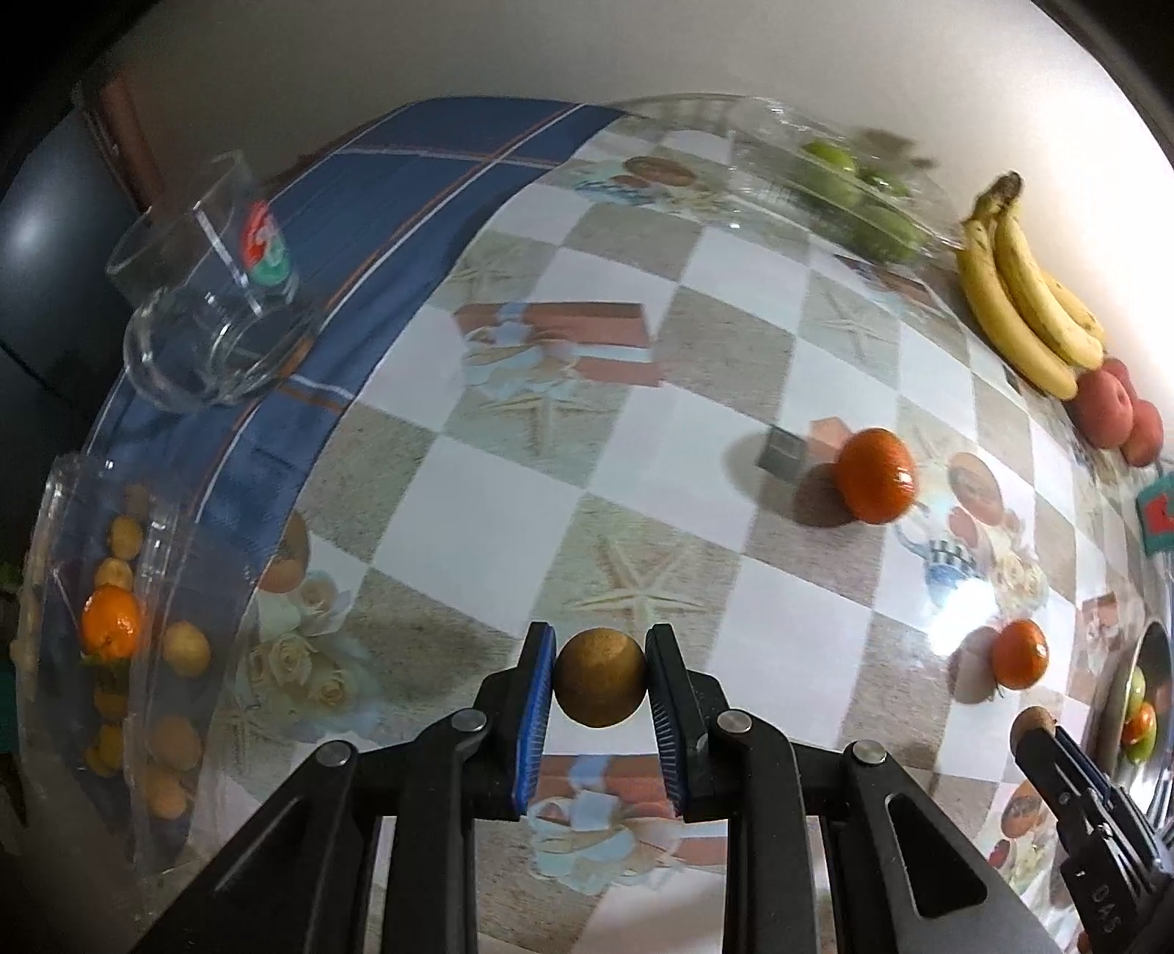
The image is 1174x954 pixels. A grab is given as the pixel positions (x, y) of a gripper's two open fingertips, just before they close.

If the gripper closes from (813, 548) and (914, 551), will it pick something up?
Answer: No

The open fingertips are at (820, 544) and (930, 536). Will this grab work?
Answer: No

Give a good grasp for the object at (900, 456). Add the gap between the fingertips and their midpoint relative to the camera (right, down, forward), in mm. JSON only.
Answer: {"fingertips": [[823, 429], [895, 547]], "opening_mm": 62, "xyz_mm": [116, -13, 172]}

